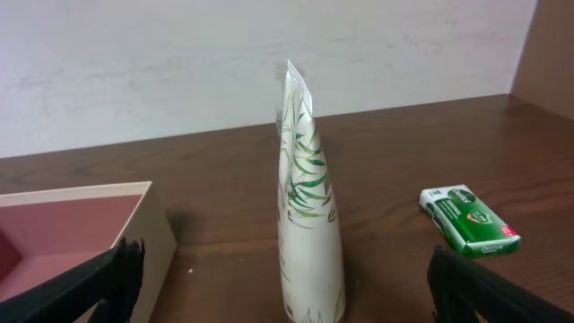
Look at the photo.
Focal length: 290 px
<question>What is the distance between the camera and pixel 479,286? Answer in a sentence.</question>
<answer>The z-distance from the camera to pixel 479,286 is 7.1 cm.</answer>
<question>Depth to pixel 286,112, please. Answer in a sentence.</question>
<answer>The camera is separated from pixel 286,112 by 15.9 cm.</answer>
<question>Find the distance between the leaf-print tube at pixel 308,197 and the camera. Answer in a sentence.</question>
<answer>The photo places the leaf-print tube at pixel 308,197 at a depth of 16.6 cm.</answer>
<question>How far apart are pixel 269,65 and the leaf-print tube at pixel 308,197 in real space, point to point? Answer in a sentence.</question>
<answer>A straight line from pixel 269,65 to the leaf-print tube at pixel 308,197 would be 42.8 cm long.</answer>
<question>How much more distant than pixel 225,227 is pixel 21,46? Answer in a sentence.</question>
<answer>From the viewpoint, pixel 21,46 is farther than pixel 225,227 by approximately 13.9 cm.</answer>
